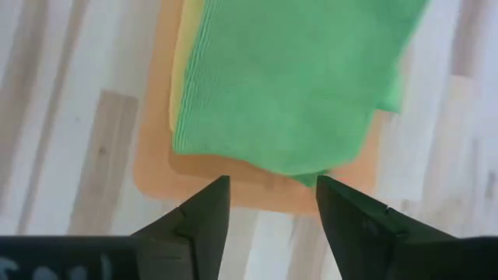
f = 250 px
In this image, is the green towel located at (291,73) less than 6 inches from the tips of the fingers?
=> yep
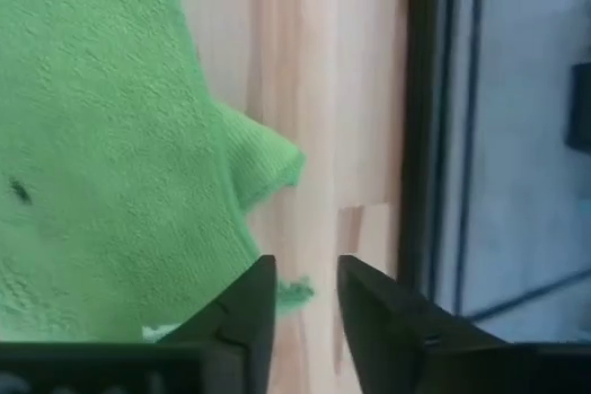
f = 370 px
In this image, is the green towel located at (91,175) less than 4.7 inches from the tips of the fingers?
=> yep
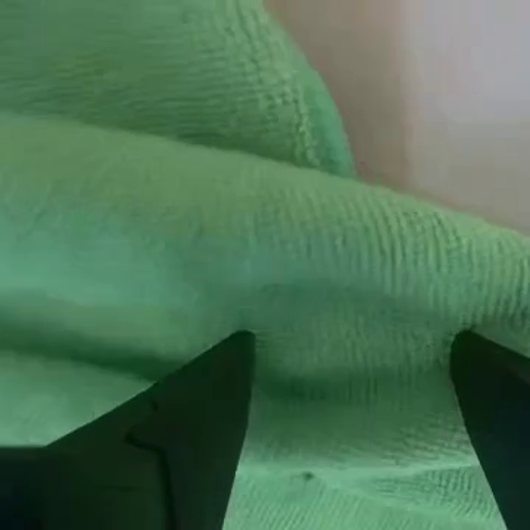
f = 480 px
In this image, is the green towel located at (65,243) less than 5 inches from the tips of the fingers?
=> yep
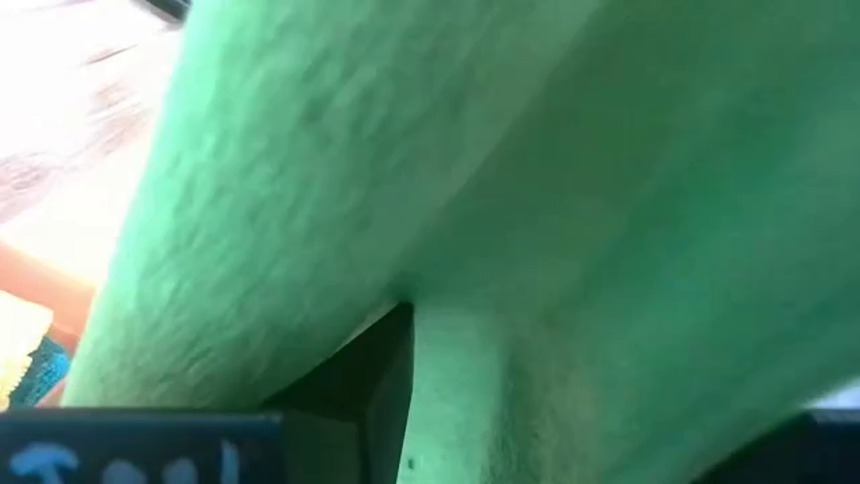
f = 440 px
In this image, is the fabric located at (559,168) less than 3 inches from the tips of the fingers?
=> yep
